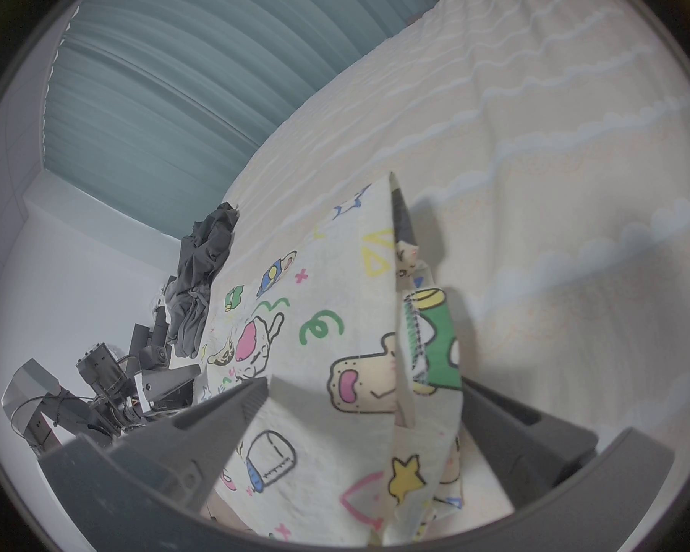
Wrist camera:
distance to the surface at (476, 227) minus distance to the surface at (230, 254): -13.4in
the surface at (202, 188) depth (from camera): 60.8in
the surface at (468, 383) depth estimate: 2.6in
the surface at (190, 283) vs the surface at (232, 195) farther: The surface at (232, 195)
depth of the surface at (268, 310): 4.4in
